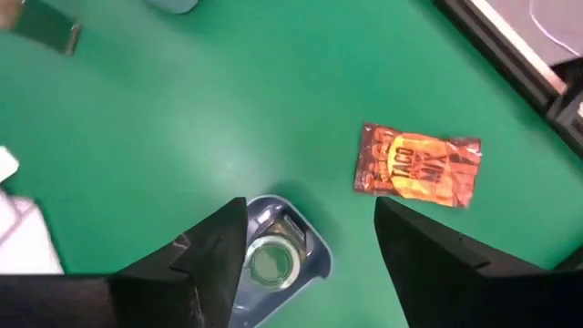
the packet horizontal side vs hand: right
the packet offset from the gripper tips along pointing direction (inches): 8
